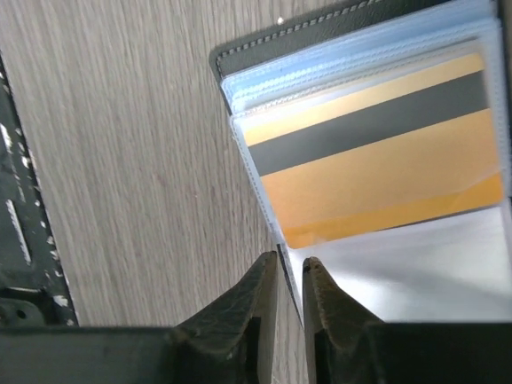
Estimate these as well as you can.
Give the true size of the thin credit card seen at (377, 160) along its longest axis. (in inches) 3.4
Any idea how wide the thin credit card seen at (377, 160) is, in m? 0.054
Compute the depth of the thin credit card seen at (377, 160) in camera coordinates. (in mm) 141
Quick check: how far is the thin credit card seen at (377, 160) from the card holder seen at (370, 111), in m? 0.018
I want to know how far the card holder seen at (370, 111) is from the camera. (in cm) 13.5
